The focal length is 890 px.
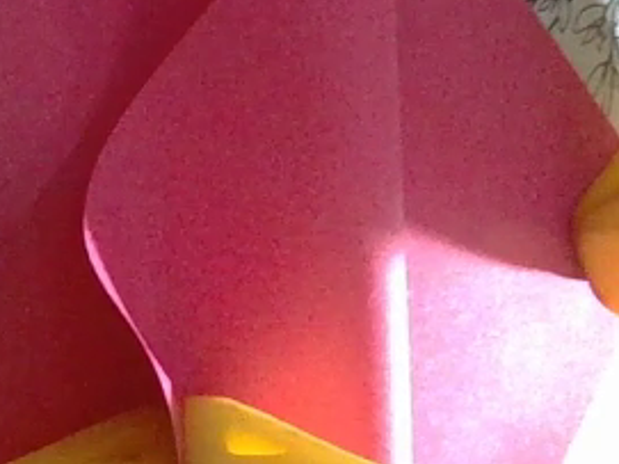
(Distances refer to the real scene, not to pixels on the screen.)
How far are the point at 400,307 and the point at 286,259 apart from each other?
0.021 metres

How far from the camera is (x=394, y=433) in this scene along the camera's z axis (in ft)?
0.391

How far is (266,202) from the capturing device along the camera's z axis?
0.099m

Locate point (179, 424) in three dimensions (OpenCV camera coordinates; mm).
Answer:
(-12, 18, 86)

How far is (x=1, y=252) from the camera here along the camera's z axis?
3.23 inches

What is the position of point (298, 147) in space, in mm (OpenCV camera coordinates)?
(-1, -10, 100)

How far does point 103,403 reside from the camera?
0.304ft

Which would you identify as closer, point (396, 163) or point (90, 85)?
point (90, 85)

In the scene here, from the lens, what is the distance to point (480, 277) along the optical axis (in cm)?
12.7

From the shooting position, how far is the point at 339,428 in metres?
0.111

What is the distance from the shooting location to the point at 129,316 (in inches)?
3.57

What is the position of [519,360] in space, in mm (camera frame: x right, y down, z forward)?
(29, 18, 135)

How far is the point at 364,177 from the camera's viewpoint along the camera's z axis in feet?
0.354

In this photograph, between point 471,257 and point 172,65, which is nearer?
point 172,65

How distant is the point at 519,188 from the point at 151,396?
0.061 metres

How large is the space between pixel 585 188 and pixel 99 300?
3.14 inches

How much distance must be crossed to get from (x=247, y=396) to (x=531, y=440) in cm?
5.7

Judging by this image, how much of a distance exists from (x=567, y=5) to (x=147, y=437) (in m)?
0.087

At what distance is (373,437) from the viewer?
11.6 cm

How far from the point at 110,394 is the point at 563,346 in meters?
0.075

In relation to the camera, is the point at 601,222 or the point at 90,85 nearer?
the point at 90,85
